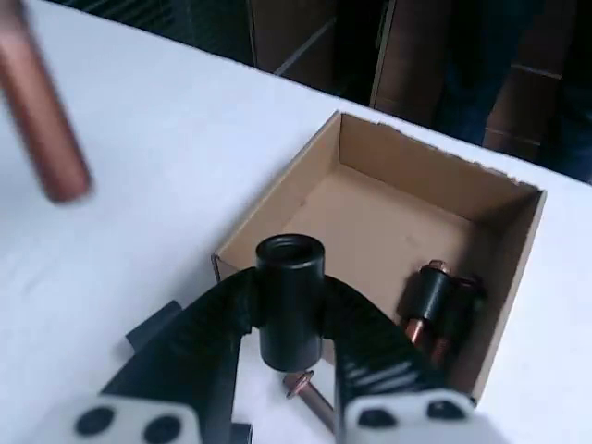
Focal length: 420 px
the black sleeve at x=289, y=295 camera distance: 12.4 centimeters
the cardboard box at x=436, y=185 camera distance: 31.8 centimeters
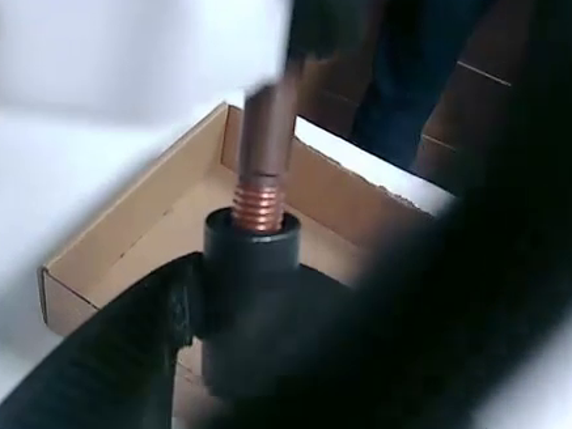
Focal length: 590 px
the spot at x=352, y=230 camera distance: 36.8 centimeters
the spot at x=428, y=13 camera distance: 105.1 centimeters
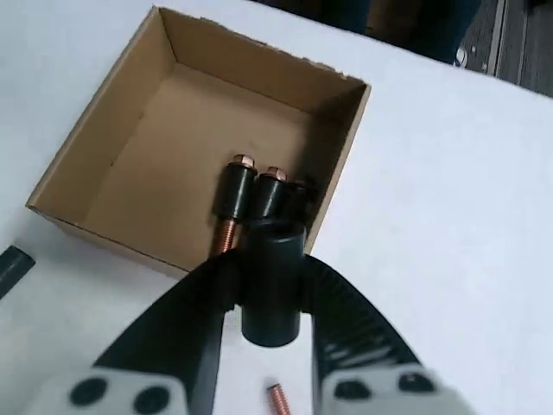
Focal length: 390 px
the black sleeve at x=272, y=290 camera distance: 12.8 centimeters
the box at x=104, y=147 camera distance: 25.9 centimeters
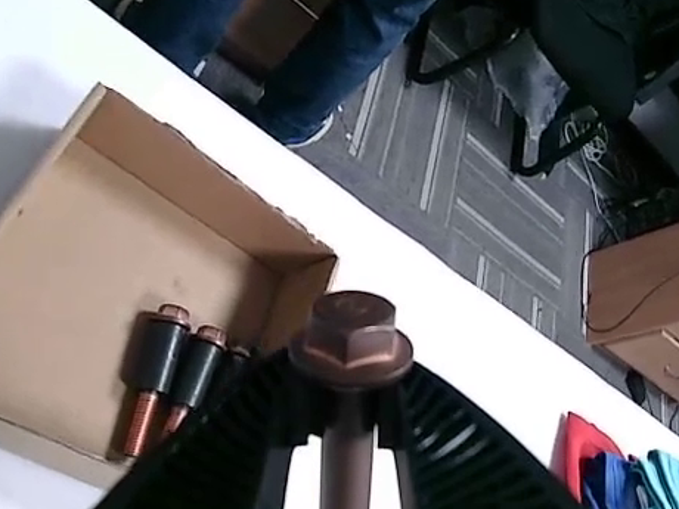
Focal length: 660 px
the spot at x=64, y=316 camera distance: 34.0 centimeters
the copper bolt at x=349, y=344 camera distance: 11.7 centimeters
